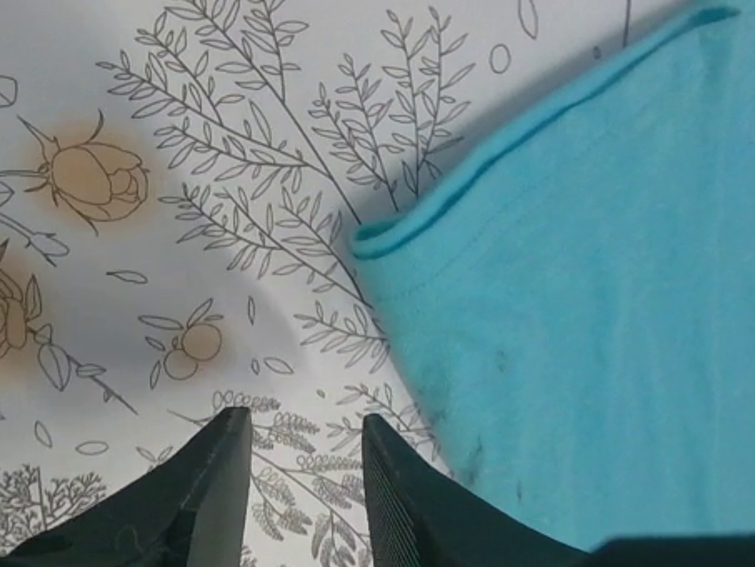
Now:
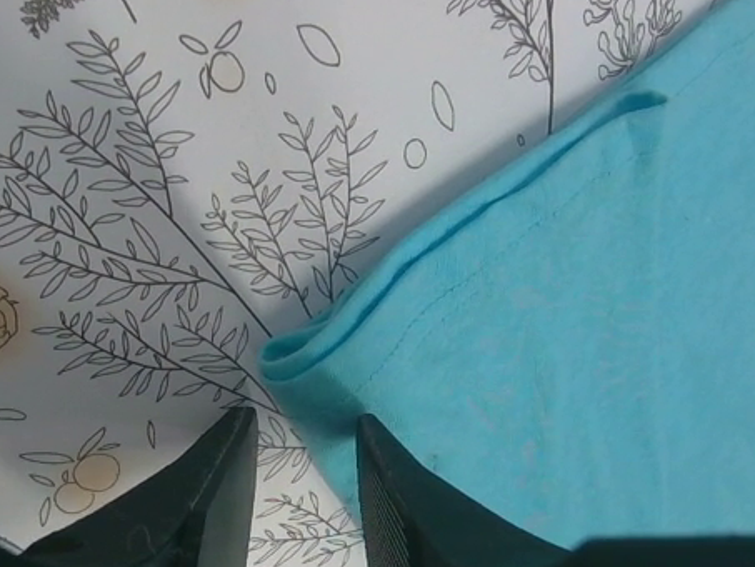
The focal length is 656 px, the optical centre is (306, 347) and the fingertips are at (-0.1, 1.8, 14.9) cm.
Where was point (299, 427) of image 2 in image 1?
[380, 317]
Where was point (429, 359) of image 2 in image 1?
[502, 257]
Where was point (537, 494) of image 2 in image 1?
[595, 409]
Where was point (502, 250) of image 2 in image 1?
[575, 157]
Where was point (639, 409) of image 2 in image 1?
[697, 333]
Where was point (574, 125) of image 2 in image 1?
[648, 38]
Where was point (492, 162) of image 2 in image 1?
[570, 71]
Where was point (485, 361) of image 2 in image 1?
[554, 265]
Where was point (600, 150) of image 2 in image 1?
[673, 63]
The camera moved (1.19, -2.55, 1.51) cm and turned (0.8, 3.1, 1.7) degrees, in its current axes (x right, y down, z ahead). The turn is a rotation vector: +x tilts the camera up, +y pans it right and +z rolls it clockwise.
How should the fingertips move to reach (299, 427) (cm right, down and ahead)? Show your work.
Same point in image 1: (380, 317)
Lens distortion: small
Corrected for the turn = (380, 317) rotated by (-0.8, -3.1, -1.7) degrees = (343, 325)
Disparity in y = 325 - 427 = -102 px
Pixels from centre = 325 - 347 = -22 px
Depth = (focal length * move down - pixels from centre * move ahead) / disparity = (656 * (-2.55) - (-22) * 1.51) / (-102) = (-1672.8 - (-33.22)) / (-102) = -1639.58 / (-102) = 16.1 cm
Right of the camera = (x - centre x) * depth / focal length = (299 - 306) * 16.1 / 656 = -0.2 cm
Down from the camera = (y - centre y) * depth / focal length = (427 - 347) * 16.1 / 656 = 2.0 cm
From the fingertips = (right, down, depth) - fingertips = (-0.2, 2.0, 16.1) - (-0.1, 1.8, 14.9) = (-0.1, 0.2, 1.2) cm
Would the fingertips close on that exact spot? maybe
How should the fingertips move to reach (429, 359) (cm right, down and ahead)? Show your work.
Same point in image 1: (502, 257)
Lens distortion: small
Corrected for the turn = (502, 257) rotated by (-0.8, -3.1, -1.7) degrees = (461, 262)
Disparity in y = 262 - 359 = -97 px
Pixels from centre = 262 - 347 = -85 px
Depth = (focal length * move down - pixels from centre * move ahead) / disparity = (656 * (-2.55) - (-85) * 1.51) / (-97) = (-1672.8 - (-128.35)) / (-97) = -1544.45 / (-97) = 15.9 cm
Right of the camera = (x - centre x) * depth / focal length = (429 - 306) * 15.9 / 656 = 3.0 cm
Down from the camera = (y - centre y) * depth / focal length = (359 - 347) * 15.9 / 656 = 0.3 cm
From the fingertips = (right, down, depth) - fingertips = (3.0, 0.3, 15.9) - (-0.1, 1.8, 14.9) = (3.1, -1.5, 1.0) cm
Would the fingertips close on that exact spot? no
